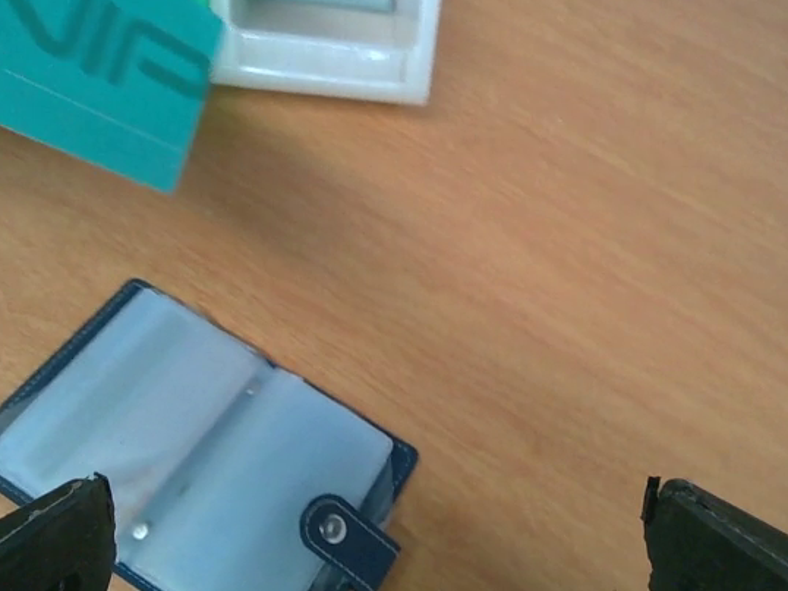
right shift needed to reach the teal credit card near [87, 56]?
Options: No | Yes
No
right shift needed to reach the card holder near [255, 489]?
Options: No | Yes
No
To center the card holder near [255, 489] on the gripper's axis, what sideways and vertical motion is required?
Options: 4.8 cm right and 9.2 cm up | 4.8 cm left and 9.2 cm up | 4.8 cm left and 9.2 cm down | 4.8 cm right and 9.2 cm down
4.8 cm left and 9.2 cm down
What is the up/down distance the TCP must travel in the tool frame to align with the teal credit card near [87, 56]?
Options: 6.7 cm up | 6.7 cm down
6.7 cm up
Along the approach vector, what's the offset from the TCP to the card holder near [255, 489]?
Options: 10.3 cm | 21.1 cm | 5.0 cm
10.3 cm
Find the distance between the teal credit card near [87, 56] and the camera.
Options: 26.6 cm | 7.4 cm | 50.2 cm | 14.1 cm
14.1 cm
